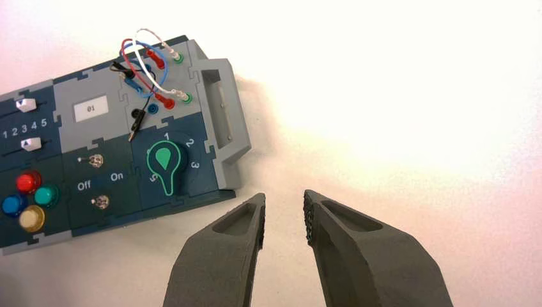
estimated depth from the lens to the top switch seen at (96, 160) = 35.0 cm
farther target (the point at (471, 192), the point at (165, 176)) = the point at (471, 192)
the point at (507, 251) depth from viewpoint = 34.9 cm
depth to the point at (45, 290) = 42.6 cm
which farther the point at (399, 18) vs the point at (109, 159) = the point at (399, 18)
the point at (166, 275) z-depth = 40.4 cm
